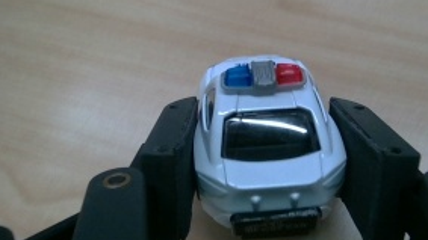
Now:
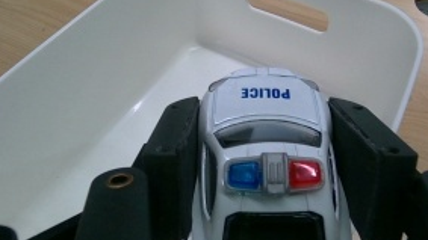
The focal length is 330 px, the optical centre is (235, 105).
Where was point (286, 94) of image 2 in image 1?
out of view
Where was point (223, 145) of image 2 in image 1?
moved
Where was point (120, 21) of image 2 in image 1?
out of view
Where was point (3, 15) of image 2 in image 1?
out of view
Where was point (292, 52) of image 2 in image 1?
out of view
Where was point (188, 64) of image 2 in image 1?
out of view
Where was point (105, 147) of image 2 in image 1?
out of view
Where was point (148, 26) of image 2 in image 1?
out of view
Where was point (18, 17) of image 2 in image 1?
out of view
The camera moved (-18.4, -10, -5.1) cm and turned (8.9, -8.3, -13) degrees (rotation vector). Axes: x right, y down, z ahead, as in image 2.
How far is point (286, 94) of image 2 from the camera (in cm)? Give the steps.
Same point in image 1: out of view, so can't triangulate
Depth ≈ 9.5 cm
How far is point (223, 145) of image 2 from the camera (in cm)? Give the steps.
Same point in image 1: it moved, so can't triangulate
Depth ≈ 8.4 cm
